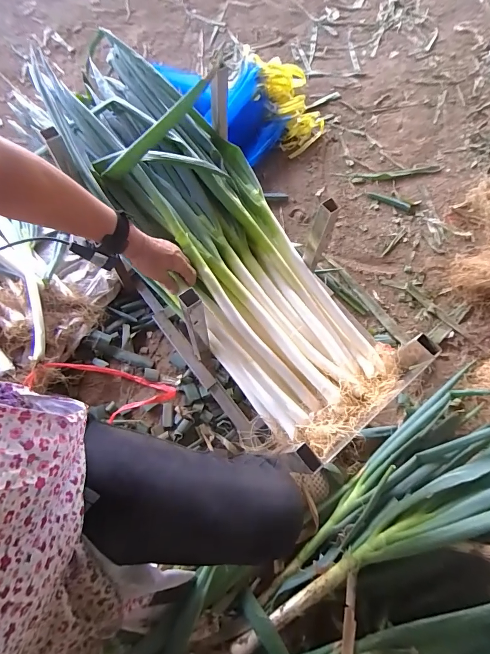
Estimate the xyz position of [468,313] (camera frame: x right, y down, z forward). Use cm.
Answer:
(67.0, -4.2, 100.7)

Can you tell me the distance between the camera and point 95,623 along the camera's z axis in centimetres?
37.5

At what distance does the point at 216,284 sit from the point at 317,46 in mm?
1519

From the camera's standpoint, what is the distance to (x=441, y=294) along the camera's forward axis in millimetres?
1020

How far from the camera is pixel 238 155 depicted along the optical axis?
71.2 cm

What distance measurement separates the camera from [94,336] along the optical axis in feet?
2.89

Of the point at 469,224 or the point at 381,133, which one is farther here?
the point at 381,133

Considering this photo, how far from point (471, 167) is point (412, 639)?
1.41m

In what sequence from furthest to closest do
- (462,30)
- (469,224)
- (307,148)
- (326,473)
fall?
(462,30) → (307,148) → (469,224) → (326,473)

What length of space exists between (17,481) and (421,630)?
754mm

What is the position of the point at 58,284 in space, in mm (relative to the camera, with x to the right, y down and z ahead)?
(-492, -113, 886)

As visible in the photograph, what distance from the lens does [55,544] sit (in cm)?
29.2

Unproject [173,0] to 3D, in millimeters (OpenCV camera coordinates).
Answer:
(-319, -1462, 1505)

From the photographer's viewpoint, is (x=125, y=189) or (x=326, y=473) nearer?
(x=125, y=189)

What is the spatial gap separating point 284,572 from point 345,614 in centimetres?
13.6

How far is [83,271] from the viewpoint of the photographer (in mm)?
977

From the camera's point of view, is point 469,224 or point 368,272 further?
point 469,224

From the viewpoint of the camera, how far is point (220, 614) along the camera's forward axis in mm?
667

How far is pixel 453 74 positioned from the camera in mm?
1452

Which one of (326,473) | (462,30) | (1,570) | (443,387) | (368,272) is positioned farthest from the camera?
(462,30)

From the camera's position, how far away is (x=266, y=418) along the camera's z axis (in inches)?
24.49

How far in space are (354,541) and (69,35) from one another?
1902 mm

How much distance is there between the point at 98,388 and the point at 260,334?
0.49m
